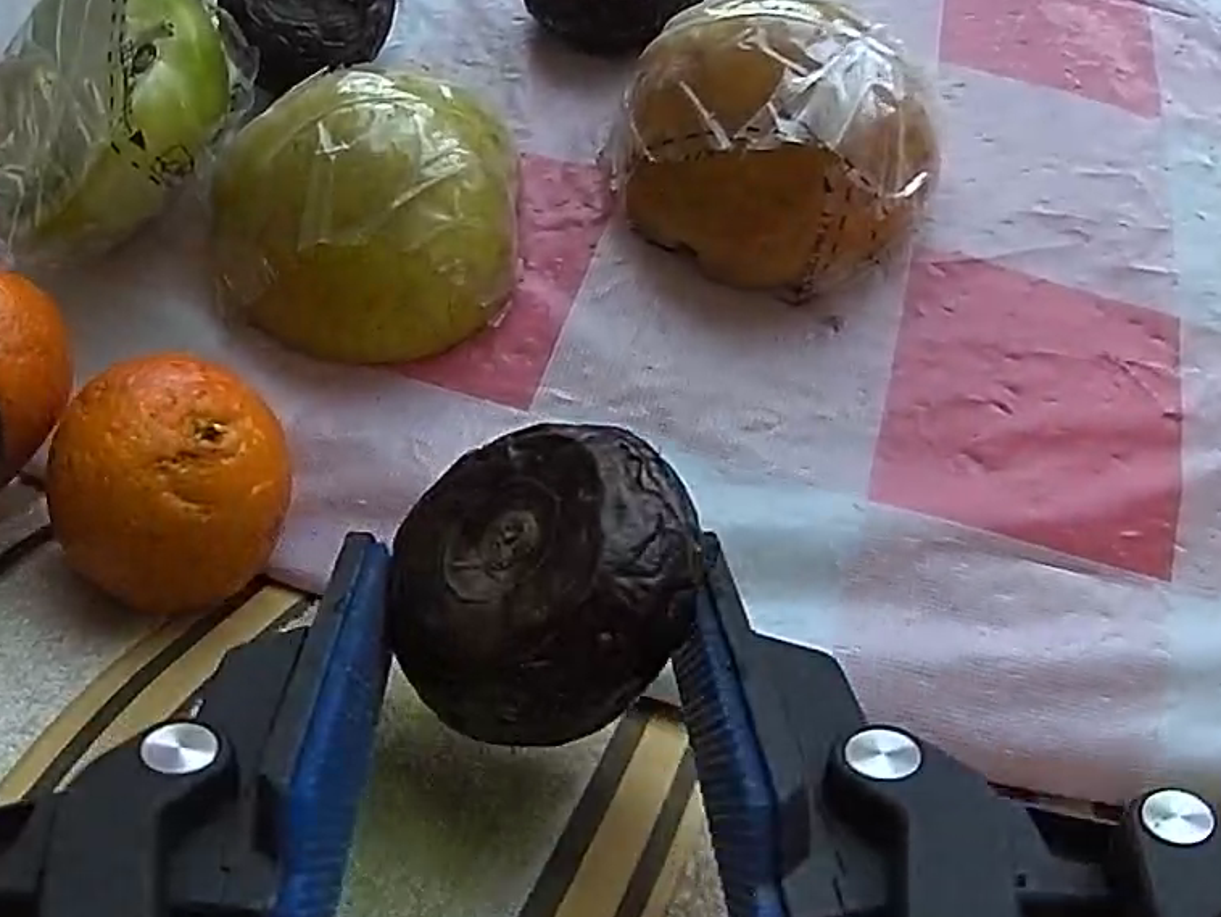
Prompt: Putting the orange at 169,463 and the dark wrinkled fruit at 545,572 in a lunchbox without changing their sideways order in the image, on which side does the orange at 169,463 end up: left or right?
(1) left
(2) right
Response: (1)

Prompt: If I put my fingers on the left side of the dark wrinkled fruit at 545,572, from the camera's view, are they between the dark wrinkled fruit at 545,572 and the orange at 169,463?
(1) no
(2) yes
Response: (2)

